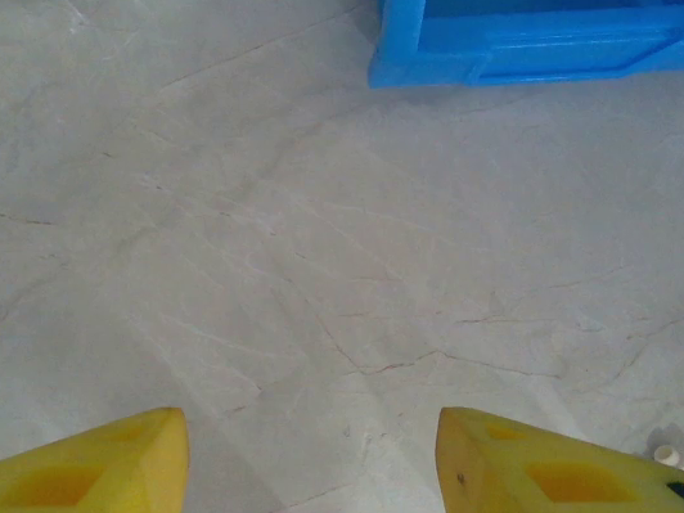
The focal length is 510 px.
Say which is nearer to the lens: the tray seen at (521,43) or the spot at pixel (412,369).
tray seen at (521,43)
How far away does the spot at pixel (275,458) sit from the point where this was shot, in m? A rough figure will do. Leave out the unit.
0.23
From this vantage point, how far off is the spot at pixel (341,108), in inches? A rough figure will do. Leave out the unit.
9
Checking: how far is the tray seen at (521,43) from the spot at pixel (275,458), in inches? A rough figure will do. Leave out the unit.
8
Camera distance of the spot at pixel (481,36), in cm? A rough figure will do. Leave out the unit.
18
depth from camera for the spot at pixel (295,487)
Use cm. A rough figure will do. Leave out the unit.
23
